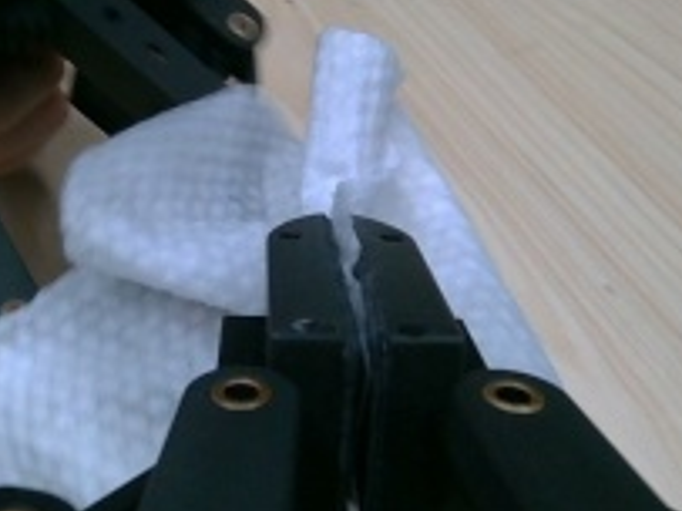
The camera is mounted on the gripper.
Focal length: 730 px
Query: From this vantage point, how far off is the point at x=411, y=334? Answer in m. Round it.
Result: 0.08 m
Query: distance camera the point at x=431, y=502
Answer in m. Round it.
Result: 0.08 m
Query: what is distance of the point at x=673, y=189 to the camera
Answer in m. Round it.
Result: 0.24 m
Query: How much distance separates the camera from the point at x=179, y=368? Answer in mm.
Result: 105 mm
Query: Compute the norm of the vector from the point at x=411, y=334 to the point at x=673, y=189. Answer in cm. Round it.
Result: 19 cm
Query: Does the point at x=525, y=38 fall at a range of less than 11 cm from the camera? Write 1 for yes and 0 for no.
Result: 0
